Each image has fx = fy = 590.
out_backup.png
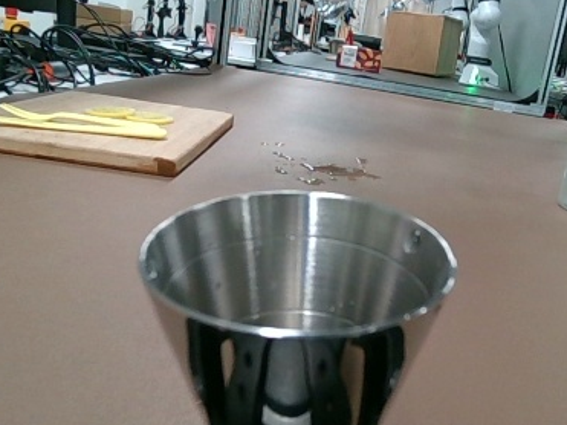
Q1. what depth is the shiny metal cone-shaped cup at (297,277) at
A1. Around 12 centimetres.

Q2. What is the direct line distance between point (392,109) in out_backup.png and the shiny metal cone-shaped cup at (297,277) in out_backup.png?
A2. Roughly 131 centimetres in a straight line.

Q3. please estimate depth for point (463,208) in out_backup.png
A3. 59 centimetres, roughly.

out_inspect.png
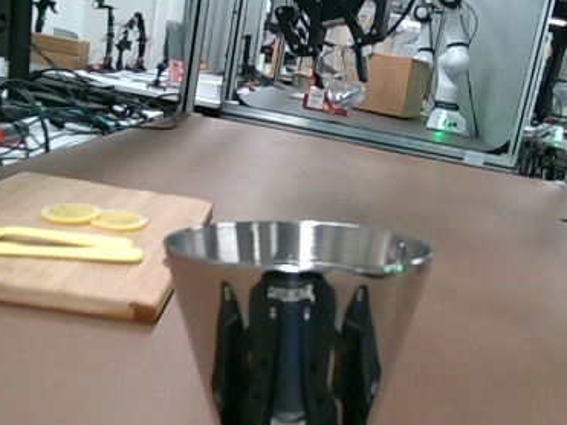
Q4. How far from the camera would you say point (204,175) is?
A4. Roughly 100 centimetres from the viewpoint.

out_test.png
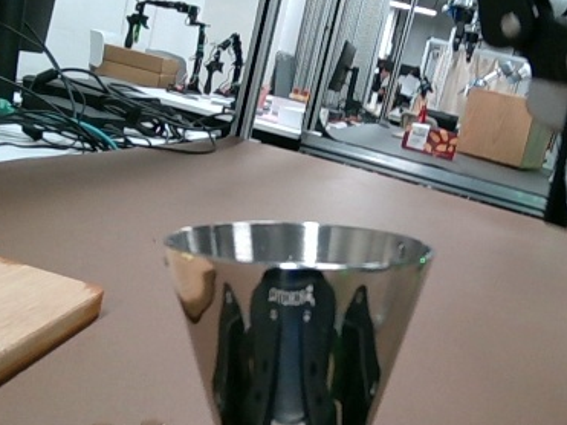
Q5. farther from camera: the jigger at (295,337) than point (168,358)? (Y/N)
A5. N

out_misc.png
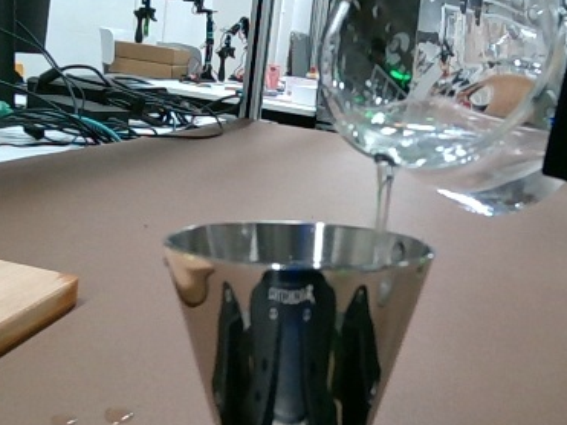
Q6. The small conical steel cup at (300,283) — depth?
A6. About 8 centimetres from the camera.

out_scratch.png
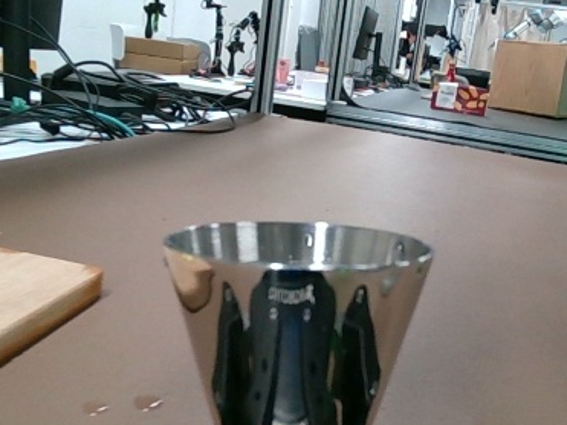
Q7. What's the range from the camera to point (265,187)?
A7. It's 70 centimetres away.

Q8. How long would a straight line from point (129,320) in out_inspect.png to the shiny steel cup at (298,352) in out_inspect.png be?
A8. The distance is about 39 centimetres.

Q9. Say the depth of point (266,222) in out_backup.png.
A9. Looks like 12 centimetres.

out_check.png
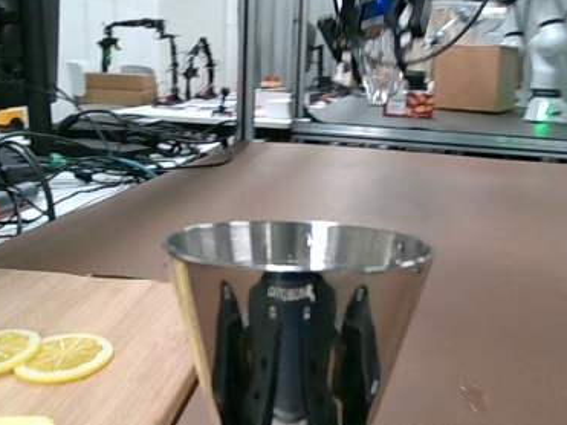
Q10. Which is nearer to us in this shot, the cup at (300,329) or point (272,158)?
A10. The nearer one is the cup at (300,329).

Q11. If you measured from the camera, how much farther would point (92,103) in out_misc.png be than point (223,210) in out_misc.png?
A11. Point (92,103) in out_misc.png sits 50 centimetres further back.

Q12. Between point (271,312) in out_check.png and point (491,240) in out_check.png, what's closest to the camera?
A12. Looks like point (271,312) in out_check.png.

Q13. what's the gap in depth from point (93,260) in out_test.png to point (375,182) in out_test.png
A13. Just about 76 centimetres.

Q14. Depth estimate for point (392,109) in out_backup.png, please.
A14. Estimated at 138 centimetres.

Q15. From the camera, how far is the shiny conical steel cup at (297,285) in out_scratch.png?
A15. It's about 8 centimetres away.

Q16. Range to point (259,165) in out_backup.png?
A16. 65 centimetres.

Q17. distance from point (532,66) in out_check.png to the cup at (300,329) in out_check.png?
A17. About 283 centimetres apart.

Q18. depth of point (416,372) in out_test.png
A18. That's 40 centimetres.

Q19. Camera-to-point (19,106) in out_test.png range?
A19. Point (19,106) in out_test.png sits about 93 centimetres away.

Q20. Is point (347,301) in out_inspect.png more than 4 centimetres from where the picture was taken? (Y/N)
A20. Y

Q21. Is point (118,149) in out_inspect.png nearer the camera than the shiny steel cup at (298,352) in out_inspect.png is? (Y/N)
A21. N

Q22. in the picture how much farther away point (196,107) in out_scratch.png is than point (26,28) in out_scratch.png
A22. 28 centimetres farther.

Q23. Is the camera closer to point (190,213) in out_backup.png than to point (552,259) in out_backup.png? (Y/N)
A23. Y

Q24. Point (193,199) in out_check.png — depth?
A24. Somewhere near 90 centimetres.

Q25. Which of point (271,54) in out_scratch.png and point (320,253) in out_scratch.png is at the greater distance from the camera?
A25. Point (271,54) in out_scratch.png is more distant.

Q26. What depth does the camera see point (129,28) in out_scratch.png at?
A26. Point (129,28) in out_scratch.png sits about 276 centimetres away.

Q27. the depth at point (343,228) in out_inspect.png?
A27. It's about 12 centimetres away.

